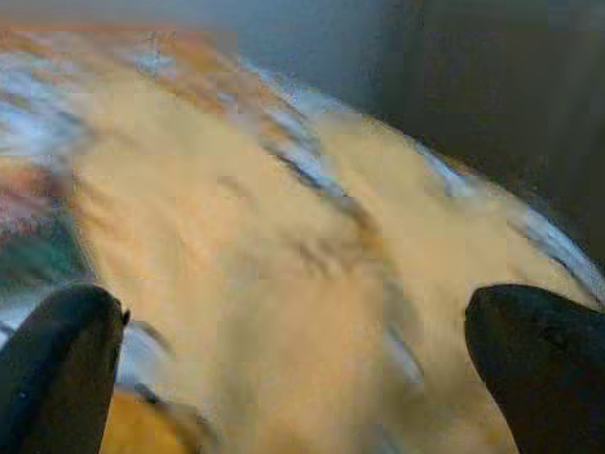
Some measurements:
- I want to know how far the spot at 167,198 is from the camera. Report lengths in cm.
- That's 42.5 cm.
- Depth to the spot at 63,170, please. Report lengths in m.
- Looks like 0.463 m.
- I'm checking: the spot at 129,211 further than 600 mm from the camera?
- No
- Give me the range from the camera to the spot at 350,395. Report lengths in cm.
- Somewhere near 33.9 cm.
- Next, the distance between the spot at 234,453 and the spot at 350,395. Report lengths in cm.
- Close to 8.3 cm.
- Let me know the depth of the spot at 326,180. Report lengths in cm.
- Looks like 49.3 cm.
